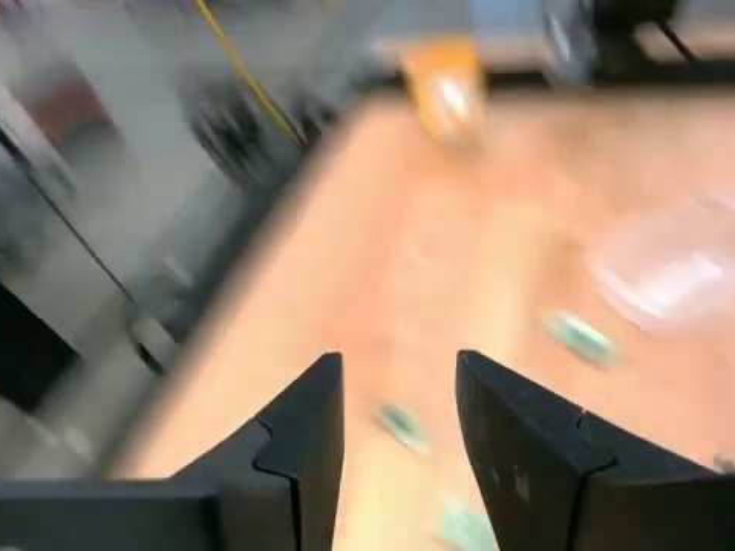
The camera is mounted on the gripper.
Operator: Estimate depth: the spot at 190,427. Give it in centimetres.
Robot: 43.4 centimetres
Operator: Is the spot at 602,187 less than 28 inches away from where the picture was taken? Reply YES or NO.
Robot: YES
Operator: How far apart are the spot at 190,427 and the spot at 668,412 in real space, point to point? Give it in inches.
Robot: 15.1 inches
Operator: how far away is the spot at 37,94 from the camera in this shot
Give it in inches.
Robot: 107.1 inches
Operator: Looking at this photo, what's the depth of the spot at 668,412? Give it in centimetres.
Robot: 36.3 centimetres
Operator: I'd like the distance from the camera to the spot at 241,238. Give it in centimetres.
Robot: 59.8 centimetres
